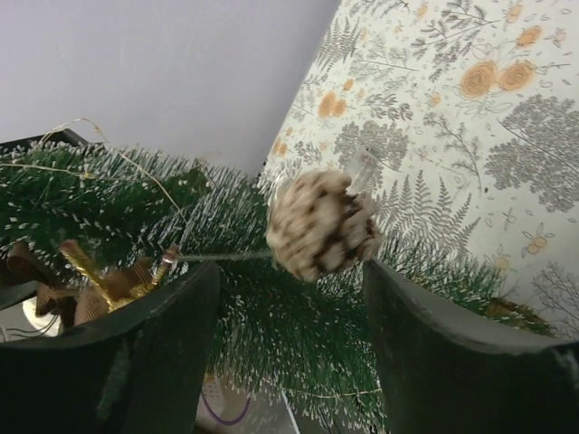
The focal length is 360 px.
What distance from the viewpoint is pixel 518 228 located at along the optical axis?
31.2 centimetres

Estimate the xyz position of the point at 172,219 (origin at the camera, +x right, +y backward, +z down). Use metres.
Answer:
(-0.058, -0.169, -0.001)

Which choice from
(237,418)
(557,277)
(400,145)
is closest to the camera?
(557,277)

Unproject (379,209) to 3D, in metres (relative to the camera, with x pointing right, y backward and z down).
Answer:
(0.112, -0.460, -0.015)

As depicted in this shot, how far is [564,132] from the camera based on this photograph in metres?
0.297

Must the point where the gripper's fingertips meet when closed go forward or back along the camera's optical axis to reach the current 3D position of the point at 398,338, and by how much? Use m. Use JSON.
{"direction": "back", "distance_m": 0.050}

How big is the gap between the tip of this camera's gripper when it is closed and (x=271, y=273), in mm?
37

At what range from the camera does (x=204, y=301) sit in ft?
0.407

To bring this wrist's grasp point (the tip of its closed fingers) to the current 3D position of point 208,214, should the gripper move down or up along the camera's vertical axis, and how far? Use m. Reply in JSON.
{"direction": "up", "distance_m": 0.022}

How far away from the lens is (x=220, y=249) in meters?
0.173

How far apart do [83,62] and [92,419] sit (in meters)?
0.734

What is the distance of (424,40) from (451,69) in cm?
7.4

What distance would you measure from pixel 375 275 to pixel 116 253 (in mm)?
120

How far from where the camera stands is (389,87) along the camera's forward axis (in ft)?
1.605

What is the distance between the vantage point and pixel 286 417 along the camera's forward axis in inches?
21.08

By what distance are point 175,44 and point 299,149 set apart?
308mm

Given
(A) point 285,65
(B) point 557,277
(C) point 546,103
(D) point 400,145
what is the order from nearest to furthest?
(B) point 557,277 < (C) point 546,103 < (D) point 400,145 < (A) point 285,65

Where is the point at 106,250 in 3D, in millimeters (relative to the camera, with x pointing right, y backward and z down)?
(-88, -166, 14)

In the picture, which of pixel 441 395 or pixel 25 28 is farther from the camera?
pixel 25 28

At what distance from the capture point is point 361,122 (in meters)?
0.526

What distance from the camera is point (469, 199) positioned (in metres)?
0.357

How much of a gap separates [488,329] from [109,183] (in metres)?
0.164

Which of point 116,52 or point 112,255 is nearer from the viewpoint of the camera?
point 112,255

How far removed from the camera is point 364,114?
0.523m

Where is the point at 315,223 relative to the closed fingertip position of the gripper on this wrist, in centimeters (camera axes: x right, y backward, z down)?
(1.1, -0.1, -1.8)

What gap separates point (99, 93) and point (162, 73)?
12.3 centimetres

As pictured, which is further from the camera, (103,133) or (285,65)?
(285,65)
